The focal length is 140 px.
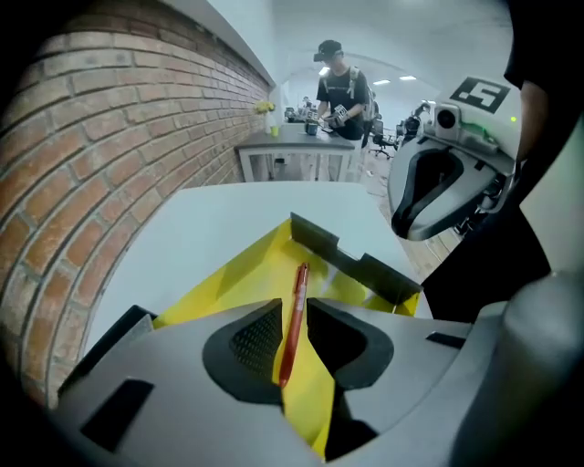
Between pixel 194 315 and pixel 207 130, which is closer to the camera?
pixel 194 315

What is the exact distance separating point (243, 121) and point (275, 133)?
271 millimetres

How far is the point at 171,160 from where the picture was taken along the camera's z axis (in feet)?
1.089

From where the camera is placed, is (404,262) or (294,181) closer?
(404,262)

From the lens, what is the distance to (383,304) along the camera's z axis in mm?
148

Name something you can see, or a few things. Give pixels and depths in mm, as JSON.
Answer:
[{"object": "yellow box", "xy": [233, 278], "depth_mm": 162}, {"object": "red pen", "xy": [300, 278], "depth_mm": 169}]

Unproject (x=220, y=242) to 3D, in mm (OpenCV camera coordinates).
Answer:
(-126, 17, 228)

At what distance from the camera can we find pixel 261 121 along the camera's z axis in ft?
4.470

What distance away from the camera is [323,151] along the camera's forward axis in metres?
0.803

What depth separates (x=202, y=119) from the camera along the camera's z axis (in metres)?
0.437

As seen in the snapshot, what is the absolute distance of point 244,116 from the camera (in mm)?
876

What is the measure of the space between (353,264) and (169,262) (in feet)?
0.977

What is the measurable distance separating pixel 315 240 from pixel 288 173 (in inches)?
86.90

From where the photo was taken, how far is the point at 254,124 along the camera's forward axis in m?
1.133

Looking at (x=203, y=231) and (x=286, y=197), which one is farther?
(x=286, y=197)

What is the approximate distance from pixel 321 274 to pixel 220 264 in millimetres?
153

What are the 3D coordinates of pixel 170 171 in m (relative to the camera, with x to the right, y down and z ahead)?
(-0.392, -0.199, 0.337)

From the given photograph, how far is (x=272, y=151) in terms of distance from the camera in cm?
81.4
